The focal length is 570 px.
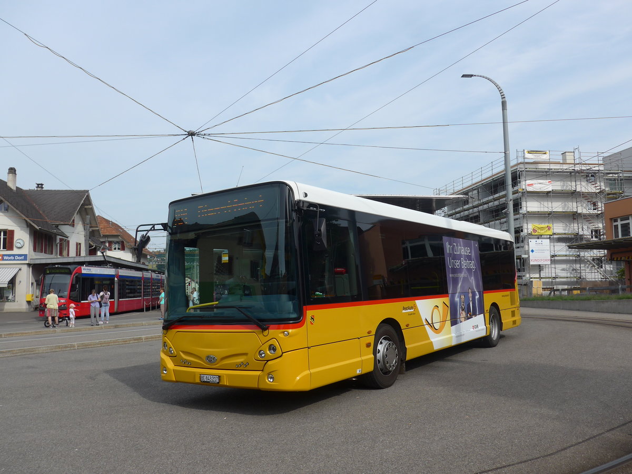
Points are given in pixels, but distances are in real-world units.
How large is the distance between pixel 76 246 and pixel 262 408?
5544cm

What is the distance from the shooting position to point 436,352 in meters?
12.7

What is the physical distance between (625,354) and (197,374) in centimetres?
854

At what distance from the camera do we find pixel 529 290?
40.2 metres

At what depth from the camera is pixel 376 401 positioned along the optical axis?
738 centimetres

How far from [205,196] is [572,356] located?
7692mm

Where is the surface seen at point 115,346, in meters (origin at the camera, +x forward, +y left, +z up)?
(15.91, 5.63, -3.07)

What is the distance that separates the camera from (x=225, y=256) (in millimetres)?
7309

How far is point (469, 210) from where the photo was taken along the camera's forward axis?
69.0 metres

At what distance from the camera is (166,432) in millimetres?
5977

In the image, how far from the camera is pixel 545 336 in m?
14.9

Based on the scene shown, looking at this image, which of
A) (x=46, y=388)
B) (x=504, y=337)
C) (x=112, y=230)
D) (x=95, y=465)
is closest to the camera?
(x=95, y=465)

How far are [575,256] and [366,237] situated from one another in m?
55.6

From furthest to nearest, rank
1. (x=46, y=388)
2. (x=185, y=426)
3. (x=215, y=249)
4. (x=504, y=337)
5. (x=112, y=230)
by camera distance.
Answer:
(x=112, y=230), (x=504, y=337), (x=46, y=388), (x=215, y=249), (x=185, y=426)

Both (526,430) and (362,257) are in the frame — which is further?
(362,257)

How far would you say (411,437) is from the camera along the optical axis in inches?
218

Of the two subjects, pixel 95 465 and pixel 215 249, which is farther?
pixel 215 249

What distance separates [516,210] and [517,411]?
59063 millimetres

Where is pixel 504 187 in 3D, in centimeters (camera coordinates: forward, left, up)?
(6400, -2130, 563)

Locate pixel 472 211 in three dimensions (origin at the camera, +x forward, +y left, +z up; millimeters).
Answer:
(68938, -19092, 3048)

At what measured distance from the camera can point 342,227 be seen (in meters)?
7.84

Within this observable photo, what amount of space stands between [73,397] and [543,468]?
6363 millimetres
